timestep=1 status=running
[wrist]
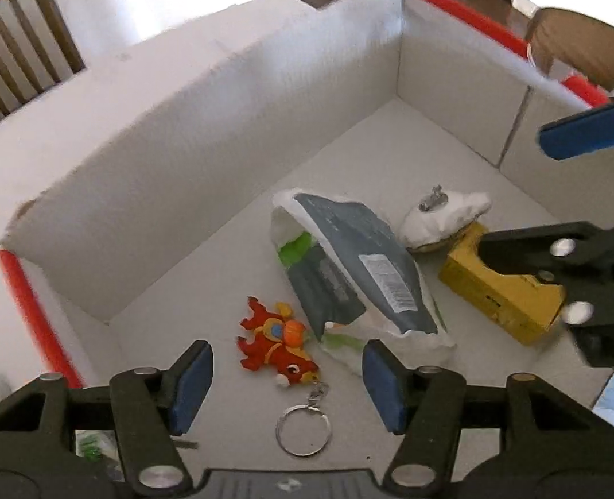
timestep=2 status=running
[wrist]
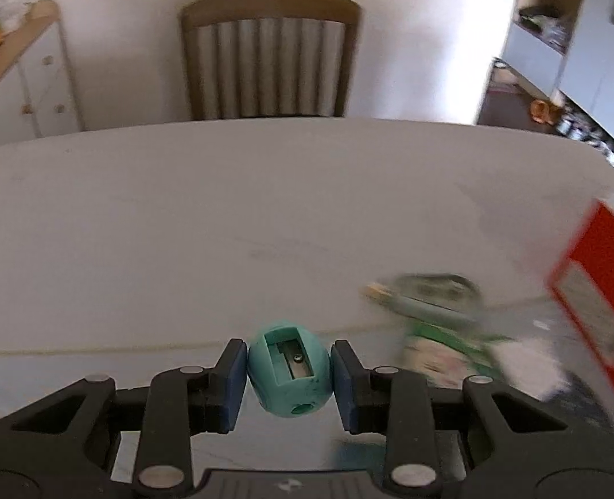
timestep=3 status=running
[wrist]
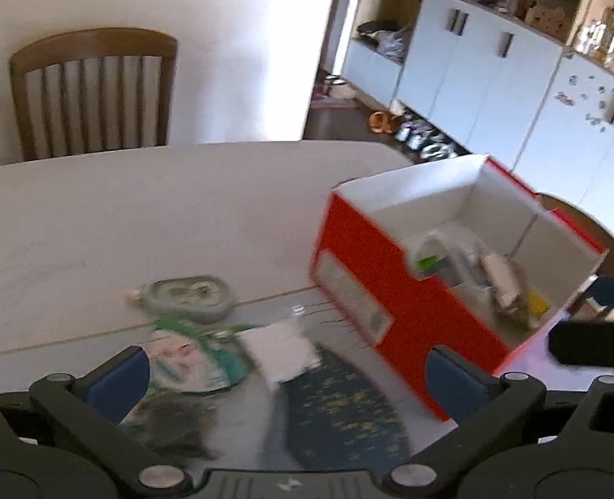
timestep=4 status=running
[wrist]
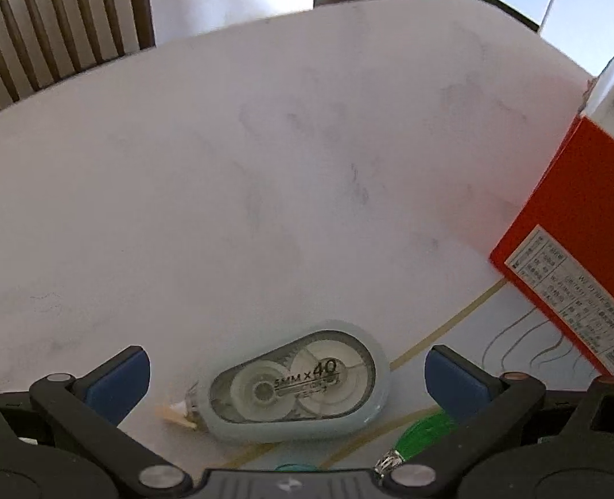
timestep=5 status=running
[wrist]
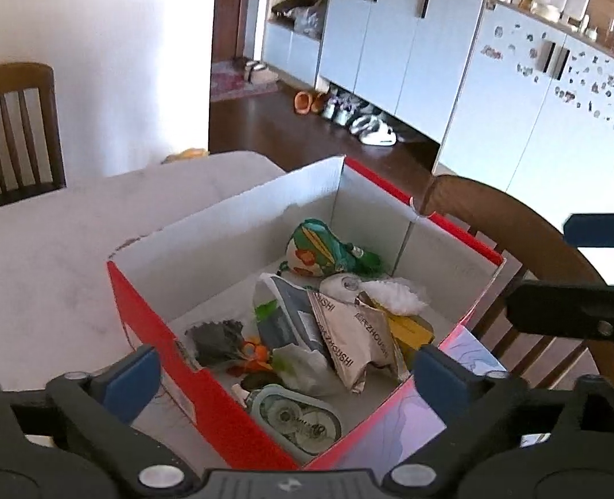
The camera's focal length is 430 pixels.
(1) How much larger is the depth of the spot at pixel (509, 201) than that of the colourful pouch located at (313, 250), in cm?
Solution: 19.0 centimeters
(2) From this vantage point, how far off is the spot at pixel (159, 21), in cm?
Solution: 106.3 centimeters
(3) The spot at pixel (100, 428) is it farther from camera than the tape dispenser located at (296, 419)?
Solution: no
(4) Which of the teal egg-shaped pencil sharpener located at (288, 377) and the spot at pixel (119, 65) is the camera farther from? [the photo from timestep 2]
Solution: the spot at pixel (119, 65)
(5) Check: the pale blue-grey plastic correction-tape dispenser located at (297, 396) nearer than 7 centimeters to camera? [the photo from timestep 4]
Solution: no
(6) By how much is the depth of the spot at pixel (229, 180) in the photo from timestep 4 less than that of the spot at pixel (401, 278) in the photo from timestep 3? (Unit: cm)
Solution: 9.8 centimeters
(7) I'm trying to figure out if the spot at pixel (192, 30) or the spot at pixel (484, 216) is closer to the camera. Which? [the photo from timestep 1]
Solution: the spot at pixel (484, 216)
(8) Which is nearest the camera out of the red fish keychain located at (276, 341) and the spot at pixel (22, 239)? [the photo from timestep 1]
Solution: the spot at pixel (22, 239)
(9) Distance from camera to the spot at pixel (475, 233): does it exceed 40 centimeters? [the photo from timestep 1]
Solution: no
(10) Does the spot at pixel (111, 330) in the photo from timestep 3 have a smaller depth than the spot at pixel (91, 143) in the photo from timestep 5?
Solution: yes
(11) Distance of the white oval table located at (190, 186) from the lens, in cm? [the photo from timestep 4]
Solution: 23.9 centimeters
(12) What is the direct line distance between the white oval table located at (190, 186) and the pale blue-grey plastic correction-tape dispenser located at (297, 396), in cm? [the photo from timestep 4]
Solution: 13.5 centimeters
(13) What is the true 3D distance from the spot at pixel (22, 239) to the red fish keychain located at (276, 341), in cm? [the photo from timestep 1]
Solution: 14.1 centimeters
